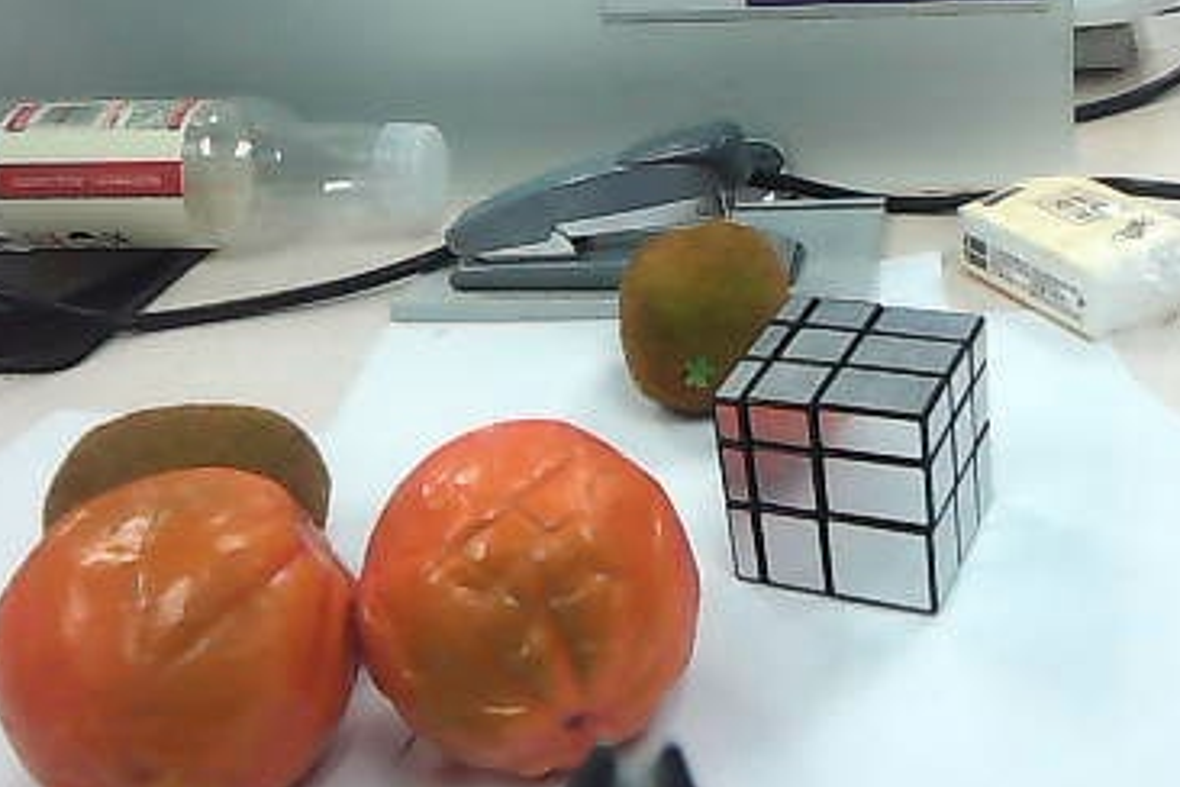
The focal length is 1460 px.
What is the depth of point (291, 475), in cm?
38.9
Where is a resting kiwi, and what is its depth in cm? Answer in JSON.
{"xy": [159, 440], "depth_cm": 38.1}
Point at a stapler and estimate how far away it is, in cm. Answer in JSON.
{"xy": [562, 230], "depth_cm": 55.5}
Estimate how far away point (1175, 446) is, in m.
0.43
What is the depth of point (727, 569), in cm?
39.7
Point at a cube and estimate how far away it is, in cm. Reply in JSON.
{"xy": [855, 401], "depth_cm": 36.0}
